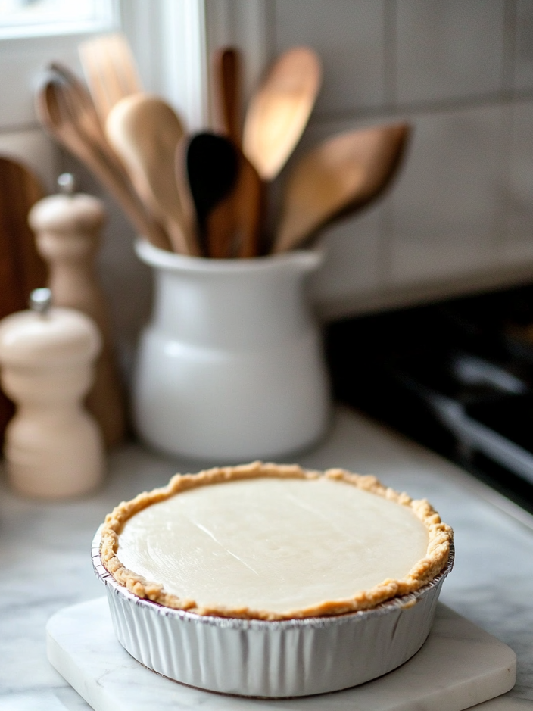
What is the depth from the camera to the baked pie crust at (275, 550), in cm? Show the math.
Edges: (101, 541), (450, 541)
True size across the view ~ 22.1 cm
Size in the image = 450 - 101 = 349 px
Focal length ~ 1030 px
Distance = focal length * true size / size in the image = 1030 * 22.1 / 349 = 65.2 cm
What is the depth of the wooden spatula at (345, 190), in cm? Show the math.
Edges: (280, 218), (410, 129)
True size across the view ~ 14.3 cm
Size in the image = sqrt((410 - 280)**2 + (218 - 129)**2) = 158 px
Distance = focal length * true size / size in the image = 1030 * 14.3 / 158 = 93.2 cm
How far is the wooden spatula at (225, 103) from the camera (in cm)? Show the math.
Edges: (232, 47), (232, 141)
True size across the view ~ 8.8 cm
Size in the image = 141 - 47 = 94 px
Distance = focal length * true size / size in the image = 1030 * 8.8 / 94 = 96.4 cm
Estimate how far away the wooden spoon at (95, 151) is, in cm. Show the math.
Edges: (55, 63), (154, 245)
True size across the view ~ 18.7 cm
Size in the image = sqrt((154 - 55)**2 + (245 - 63)**2) = 207 px
Distance = focal length * true size / size in the image = 1030 * 18.7 / 207 = 93.0 cm
